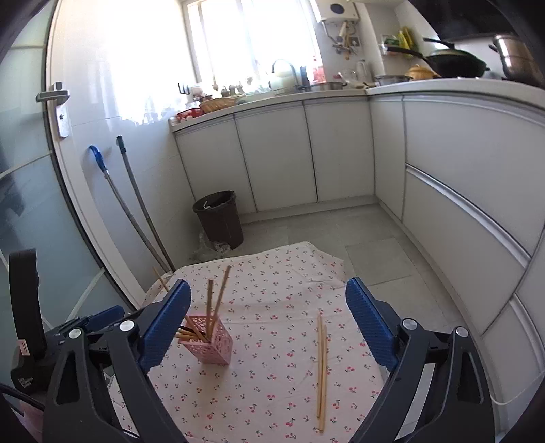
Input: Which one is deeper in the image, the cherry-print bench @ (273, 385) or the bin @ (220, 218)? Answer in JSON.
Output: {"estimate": "bin"}
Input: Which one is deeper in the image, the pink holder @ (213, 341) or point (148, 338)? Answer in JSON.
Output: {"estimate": "pink holder @ (213, 341)"}
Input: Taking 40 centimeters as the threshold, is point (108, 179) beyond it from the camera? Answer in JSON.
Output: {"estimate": true}
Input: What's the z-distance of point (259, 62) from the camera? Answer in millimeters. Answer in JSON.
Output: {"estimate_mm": 1395}
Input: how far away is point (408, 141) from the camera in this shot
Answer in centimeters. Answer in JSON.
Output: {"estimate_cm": 72.0}
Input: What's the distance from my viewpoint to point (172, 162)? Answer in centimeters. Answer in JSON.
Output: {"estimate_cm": 110.9}
